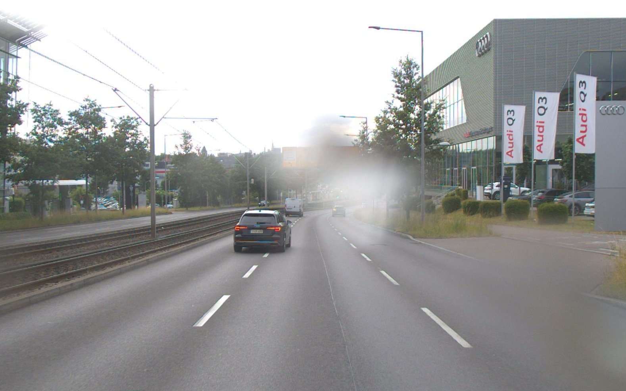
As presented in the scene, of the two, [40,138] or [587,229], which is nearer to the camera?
[587,229]

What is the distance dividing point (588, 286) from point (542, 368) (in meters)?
7.10

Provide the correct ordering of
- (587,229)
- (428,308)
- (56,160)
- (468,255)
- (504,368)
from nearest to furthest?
(504,368) < (428,308) < (468,255) < (587,229) < (56,160)

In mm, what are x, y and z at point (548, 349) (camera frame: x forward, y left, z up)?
(6974, -2593, -1618)

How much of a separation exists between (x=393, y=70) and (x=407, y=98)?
202 centimetres

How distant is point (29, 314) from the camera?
9.17m

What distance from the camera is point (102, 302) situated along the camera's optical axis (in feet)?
33.6

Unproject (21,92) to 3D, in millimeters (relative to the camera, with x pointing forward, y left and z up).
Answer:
(43580, 19623, 6620)

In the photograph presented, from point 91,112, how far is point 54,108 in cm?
1047

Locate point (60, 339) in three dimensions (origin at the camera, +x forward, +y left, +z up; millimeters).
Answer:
(7512, 2952, -1610)

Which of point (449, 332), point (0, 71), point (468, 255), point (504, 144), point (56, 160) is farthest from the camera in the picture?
point (56, 160)

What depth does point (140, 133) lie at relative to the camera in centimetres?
7871

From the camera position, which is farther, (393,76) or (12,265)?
(393,76)

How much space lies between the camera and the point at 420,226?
36.3 meters

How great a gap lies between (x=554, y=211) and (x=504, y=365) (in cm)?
3148

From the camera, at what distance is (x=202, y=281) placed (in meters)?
13.4

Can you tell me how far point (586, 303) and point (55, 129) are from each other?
50889 mm

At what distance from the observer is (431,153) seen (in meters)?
41.8

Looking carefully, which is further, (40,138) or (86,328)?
(40,138)

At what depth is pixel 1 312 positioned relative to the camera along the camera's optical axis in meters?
9.05

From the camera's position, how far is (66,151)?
54884mm

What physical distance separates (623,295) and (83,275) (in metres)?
11.4

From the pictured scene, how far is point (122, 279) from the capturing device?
13.6 m
